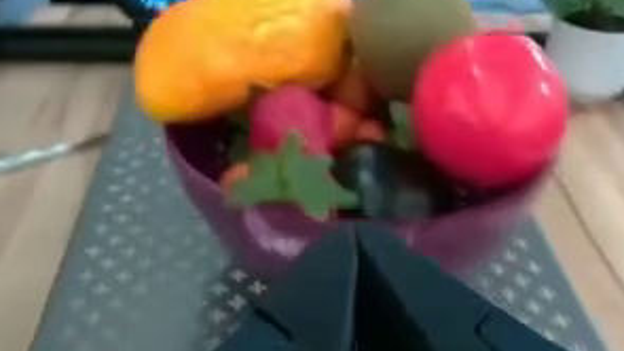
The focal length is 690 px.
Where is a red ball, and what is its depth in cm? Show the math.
Position in the image: (489, 96)
Edge pixels: (490, 32), (490, 189)
Size in the image = 189 − 32 = 157 px
Real size ≈ 5.3 cm
Distance = focal length × real size ÷ size in the image = 690 × 5.3 ÷ 157 = 23.3 cm
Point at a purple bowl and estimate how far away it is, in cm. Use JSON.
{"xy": [265, 231], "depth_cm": 20.7}
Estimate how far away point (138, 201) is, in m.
0.333
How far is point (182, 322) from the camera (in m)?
0.266
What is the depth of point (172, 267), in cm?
29.3
